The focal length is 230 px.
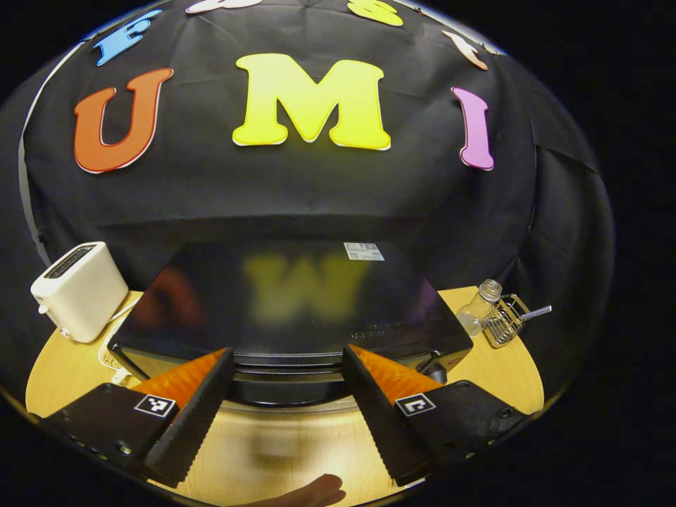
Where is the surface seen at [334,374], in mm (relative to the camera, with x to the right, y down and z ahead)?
(2, 95, 136)

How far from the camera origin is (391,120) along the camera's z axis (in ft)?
1.343

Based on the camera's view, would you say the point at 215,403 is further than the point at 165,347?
No

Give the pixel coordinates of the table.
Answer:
(60, 372)

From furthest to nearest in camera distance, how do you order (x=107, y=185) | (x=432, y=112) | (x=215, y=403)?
(x=432, y=112) > (x=107, y=185) > (x=215, y=403)

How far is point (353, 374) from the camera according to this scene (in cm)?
11.5

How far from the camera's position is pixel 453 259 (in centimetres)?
63.2

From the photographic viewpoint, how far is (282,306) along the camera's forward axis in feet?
0.575

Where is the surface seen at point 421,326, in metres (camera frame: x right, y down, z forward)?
(0.073, 0.068, 0.173)

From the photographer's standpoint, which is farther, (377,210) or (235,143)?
(377,210)

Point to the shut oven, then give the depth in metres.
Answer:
(293, 310), 0.173 metres

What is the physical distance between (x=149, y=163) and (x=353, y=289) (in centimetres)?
47.2

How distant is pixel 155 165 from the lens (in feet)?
1.015

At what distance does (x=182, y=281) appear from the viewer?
0.181 metres

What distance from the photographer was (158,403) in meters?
0.047

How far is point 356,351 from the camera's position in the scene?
134 millimetres

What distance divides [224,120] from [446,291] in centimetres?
67.1

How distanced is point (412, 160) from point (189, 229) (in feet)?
1.719

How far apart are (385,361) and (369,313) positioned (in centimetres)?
6.4
